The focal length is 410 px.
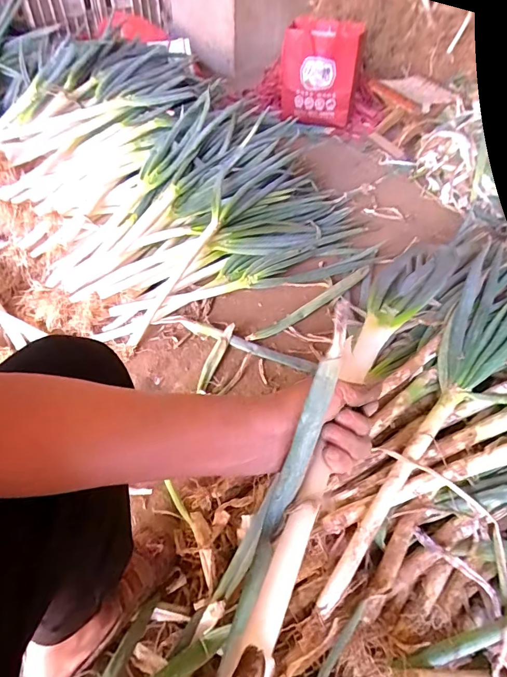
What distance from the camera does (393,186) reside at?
135.7cm

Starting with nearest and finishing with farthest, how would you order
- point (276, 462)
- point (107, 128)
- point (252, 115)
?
point (276, 462) < point (107, 128) < point (252, 115)

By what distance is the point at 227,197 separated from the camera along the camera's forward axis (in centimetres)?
105.0

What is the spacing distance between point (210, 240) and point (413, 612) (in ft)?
2.670

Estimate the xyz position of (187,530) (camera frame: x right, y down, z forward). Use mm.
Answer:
(-103, 300, 641)

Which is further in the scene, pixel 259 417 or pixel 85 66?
pixel 85 66

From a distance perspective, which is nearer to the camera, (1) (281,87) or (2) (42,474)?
(2) (42,474)

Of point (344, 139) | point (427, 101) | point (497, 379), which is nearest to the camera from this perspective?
point (497, 379)

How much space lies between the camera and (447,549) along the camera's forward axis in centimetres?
53.1

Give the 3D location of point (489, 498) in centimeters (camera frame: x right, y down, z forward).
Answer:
(30.7, 20.8, 53.5)

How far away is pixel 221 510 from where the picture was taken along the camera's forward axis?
2.027 feet

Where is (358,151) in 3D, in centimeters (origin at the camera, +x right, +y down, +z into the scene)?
(37.9, -67.4, 147.8)

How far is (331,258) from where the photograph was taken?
1096 millimetres

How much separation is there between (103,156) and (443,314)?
0.889m

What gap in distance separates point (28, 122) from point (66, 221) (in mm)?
267

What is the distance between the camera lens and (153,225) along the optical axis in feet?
3.299

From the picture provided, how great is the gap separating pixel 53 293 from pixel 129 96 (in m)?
0.602

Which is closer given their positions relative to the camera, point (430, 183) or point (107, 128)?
point (107, 128)

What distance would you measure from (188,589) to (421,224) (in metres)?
1.096

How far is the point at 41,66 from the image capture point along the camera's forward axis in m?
1.136

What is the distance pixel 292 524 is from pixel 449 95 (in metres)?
1.584

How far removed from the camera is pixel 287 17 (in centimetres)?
196.9

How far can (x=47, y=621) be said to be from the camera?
456mm
